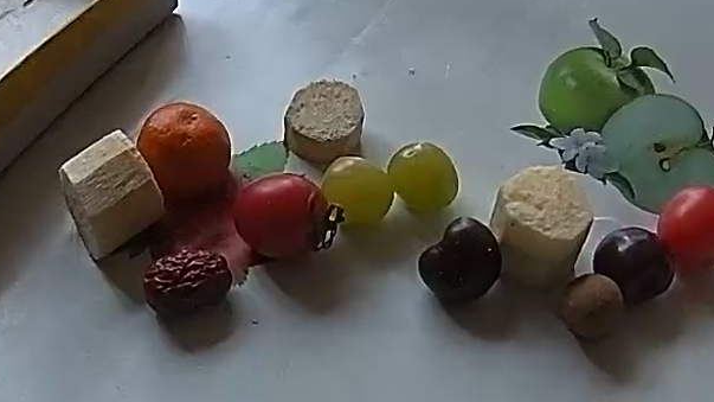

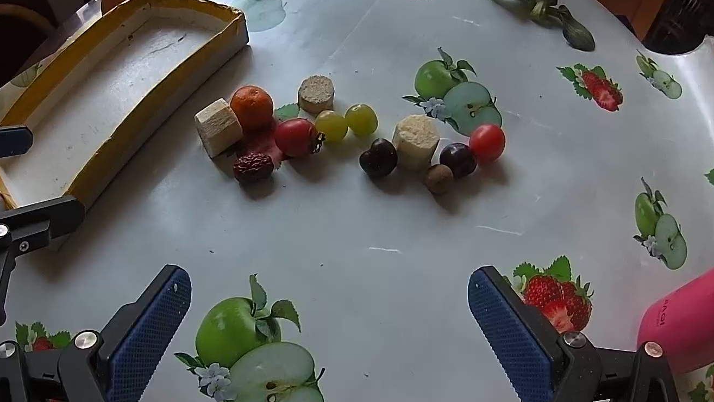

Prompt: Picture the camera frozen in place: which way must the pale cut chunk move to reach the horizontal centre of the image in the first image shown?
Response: Right.

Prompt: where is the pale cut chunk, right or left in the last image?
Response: Left.

